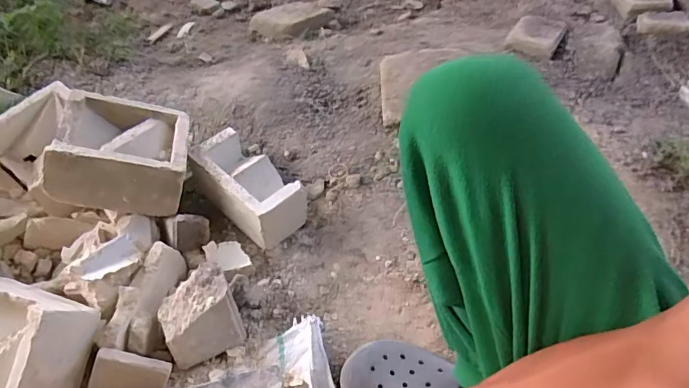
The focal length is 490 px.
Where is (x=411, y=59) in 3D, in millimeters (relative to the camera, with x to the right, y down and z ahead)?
(136, -275, 1023)

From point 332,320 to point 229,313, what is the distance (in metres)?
0.162

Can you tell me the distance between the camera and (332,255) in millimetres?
822

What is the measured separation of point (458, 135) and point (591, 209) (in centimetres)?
10.7

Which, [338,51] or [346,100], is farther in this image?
[338,51]

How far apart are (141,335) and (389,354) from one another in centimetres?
34.6

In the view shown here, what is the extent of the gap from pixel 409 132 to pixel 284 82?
2.521 feet

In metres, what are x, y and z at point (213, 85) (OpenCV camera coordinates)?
(-0.295, -0.241, 1.100)

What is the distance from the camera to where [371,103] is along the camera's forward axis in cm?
102.9

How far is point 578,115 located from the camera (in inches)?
37.81

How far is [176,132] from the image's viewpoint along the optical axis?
0.828 metres

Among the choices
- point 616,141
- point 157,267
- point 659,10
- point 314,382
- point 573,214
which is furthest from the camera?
point 659,10

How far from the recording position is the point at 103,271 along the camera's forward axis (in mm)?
672

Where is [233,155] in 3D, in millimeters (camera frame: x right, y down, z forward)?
(-209, -72, 918)

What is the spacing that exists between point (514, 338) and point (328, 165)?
0.591m

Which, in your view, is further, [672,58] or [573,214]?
[672,58]

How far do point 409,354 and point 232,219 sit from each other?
389mm

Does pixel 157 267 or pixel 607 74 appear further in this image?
pixel 607 74

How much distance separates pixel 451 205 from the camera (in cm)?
37.8

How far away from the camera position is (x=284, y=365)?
68.8 centimetres

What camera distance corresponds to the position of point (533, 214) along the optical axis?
35.2 cm

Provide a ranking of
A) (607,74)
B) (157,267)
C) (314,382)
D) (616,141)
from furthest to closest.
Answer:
(607,74) > (616,141) > (157,267) > (314,382)

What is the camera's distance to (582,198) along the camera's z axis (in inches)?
13.71
